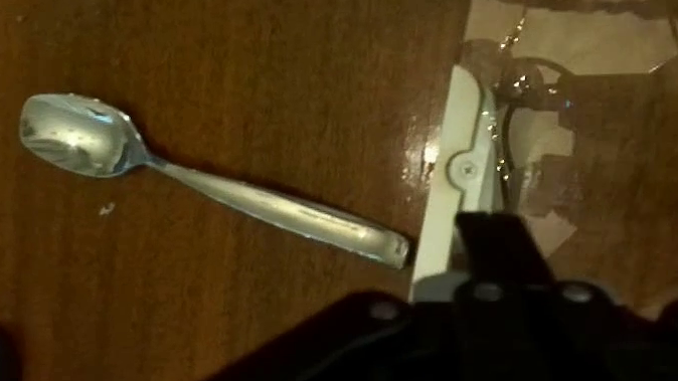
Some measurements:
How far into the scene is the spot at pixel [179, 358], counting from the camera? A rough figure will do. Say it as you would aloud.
Thirty-eight centimetres

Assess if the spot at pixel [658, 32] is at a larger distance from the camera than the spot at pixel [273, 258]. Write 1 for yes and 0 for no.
0

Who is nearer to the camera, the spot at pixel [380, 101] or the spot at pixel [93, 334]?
The spot at pixel [380, 101]

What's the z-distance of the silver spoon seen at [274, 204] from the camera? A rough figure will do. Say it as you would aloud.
Thirty-four centimetres

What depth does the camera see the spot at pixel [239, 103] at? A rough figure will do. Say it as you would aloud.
Thirty-five centimetres

